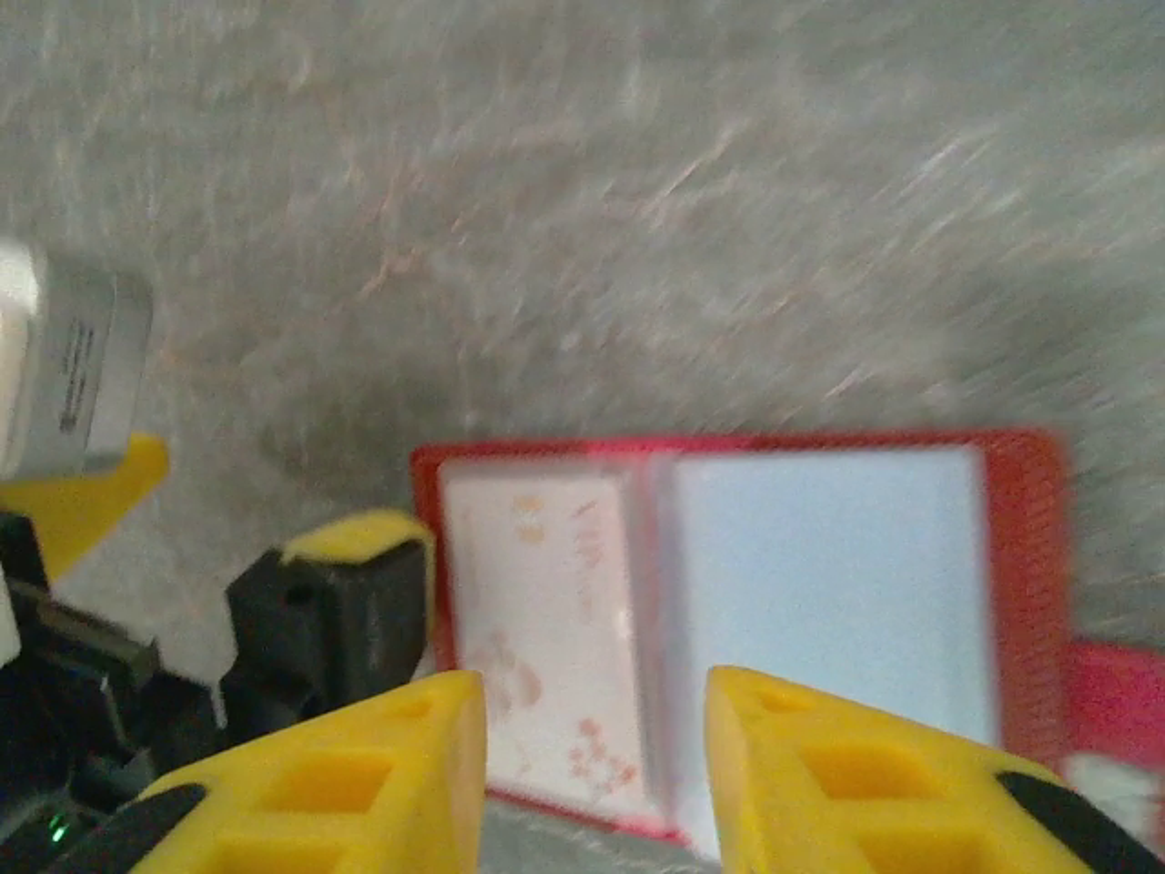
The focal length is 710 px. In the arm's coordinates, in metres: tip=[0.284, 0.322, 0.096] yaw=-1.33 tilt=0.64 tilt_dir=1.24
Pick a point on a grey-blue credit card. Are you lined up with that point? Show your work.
Grey-blue credit card: pixel (838, 603)
Where the gripper would land if it went straight down: (774, 555)
Gap right in the image ≈ 0.014 m
Gap up in the image ≈ -0.009 m
Image right, in the arm's axes = (cos(yaw), sin(yaw)) = (cos(-1.33), sin(-1.33)) = (0.238, -0.971)
Image up, in the arm's axes = (-sin(yaw), cos(yaw)) = (0.971, 0.238)
Move = gap right * image right + gap up * image up = 0.014 * (0.238, -0.971) + (-0.009) * (0.971, 0.238) = (-0.005, -0.016) m
Goal = tip + move = (0.284, 0.322) + (-0.005, -0.016) = (0.279, 0.306) m
Length of the move = sqrt((-0.005)^2 + (-0.016)^2) = 0.017 m
Lined up (within 0.02 m)? 0.017 < 0.02, so yes
